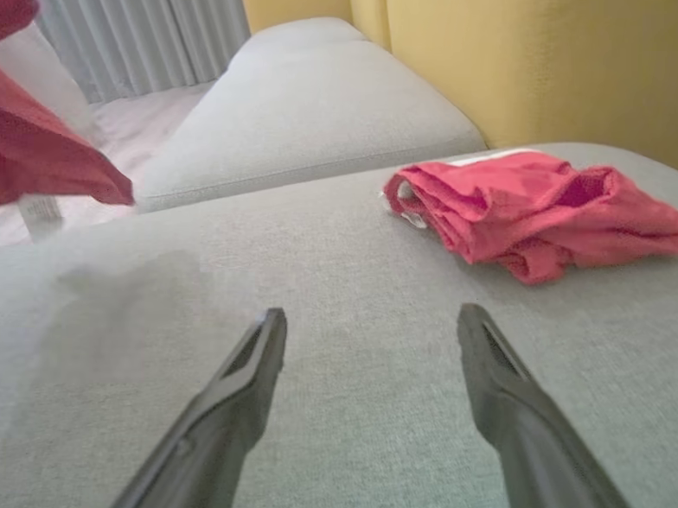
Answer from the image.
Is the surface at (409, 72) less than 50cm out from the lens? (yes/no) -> no
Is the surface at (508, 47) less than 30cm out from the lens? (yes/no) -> no
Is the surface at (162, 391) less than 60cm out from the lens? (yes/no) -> yes
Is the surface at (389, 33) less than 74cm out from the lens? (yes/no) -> no
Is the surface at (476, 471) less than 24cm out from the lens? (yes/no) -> yes
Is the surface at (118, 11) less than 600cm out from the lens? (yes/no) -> yes
